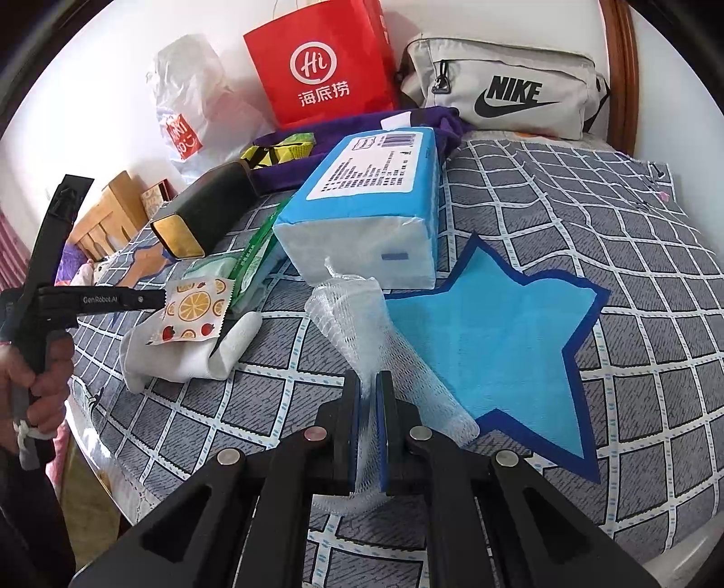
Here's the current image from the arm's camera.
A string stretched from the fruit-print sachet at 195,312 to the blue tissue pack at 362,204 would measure 0.133 m.
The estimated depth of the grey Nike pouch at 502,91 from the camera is 0.289 m.
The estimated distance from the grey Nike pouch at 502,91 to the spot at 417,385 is 0.440 m.
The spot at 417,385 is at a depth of 0.124 m.
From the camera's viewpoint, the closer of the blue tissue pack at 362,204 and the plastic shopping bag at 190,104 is the blue tissue pack.
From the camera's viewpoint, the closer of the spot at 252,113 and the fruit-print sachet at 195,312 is the fruit-print sachet at 195,312.
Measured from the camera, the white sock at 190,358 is 0.147 m away.
